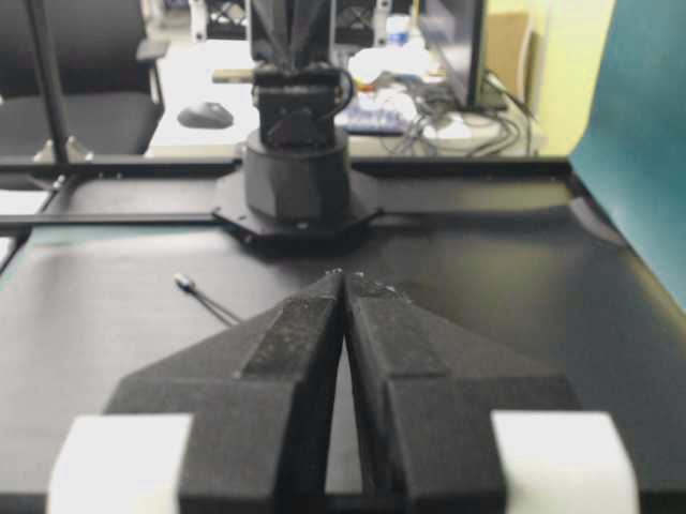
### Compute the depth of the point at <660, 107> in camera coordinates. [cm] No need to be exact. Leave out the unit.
58

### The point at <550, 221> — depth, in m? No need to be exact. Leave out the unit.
0.71

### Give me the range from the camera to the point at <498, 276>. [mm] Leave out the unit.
614

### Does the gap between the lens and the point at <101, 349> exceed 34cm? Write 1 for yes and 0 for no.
1

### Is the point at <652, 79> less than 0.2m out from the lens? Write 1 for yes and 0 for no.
0

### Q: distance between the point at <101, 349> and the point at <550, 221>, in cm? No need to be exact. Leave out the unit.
45

